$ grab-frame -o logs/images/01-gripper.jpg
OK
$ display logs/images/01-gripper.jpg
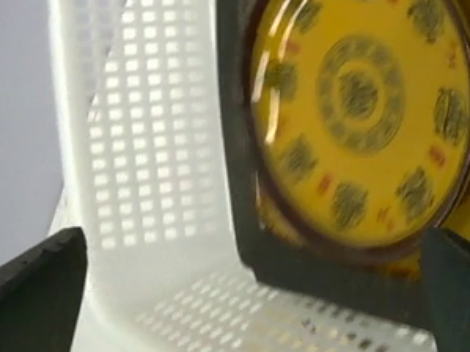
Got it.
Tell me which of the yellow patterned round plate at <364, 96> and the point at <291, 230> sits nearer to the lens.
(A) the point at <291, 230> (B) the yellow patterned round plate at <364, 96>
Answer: (B)
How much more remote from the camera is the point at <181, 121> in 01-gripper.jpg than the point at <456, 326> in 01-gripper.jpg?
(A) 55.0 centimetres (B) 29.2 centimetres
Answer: (B)
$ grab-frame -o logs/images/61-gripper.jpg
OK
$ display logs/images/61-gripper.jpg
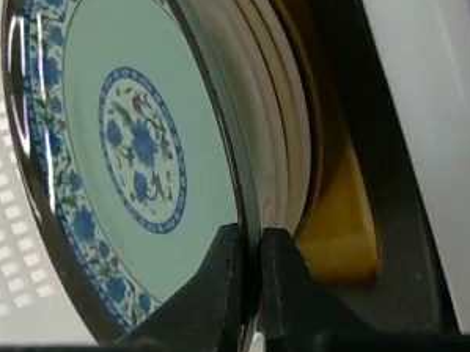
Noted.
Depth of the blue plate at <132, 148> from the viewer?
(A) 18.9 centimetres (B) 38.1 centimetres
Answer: (A)
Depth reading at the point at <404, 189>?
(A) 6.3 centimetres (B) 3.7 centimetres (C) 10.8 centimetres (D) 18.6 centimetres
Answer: (D)
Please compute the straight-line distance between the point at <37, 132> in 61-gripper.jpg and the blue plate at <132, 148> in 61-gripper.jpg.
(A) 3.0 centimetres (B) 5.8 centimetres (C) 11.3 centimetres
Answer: (B)
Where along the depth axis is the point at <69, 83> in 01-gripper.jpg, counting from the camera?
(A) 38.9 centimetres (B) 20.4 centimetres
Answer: (A)
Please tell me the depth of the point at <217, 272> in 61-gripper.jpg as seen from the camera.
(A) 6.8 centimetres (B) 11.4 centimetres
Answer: (B)
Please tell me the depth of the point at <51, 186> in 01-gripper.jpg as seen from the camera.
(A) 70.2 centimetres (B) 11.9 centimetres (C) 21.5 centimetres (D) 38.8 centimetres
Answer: (A)
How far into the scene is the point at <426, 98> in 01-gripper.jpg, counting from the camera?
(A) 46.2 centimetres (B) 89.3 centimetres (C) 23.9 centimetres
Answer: (C)
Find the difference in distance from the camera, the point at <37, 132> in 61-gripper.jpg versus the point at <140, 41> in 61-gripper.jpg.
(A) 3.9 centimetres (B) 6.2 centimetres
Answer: (B)
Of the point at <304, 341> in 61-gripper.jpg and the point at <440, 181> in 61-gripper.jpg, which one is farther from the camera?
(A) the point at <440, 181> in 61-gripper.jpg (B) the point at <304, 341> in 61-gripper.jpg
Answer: (A)
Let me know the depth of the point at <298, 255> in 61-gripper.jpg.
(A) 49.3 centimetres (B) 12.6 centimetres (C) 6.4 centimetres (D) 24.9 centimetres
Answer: (B)
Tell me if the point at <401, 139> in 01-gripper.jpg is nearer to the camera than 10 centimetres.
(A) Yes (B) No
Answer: (B)
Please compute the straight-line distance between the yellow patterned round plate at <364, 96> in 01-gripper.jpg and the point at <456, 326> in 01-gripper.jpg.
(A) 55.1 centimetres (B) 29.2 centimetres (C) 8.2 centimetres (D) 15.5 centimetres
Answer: (D)
